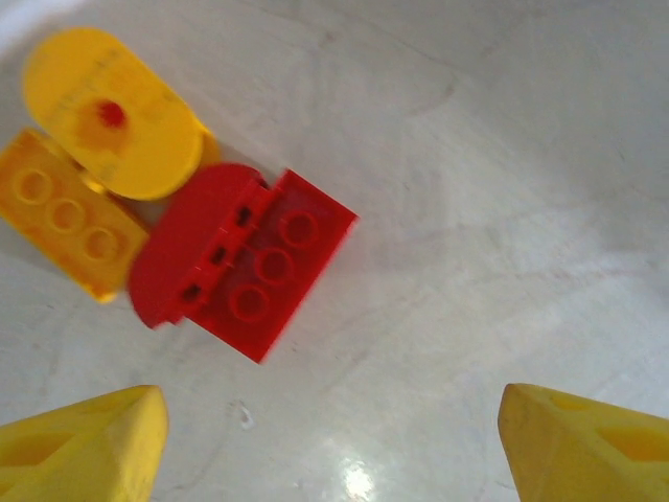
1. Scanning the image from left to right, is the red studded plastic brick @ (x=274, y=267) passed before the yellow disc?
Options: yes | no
no
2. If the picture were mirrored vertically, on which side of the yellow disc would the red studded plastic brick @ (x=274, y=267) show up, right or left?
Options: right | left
right
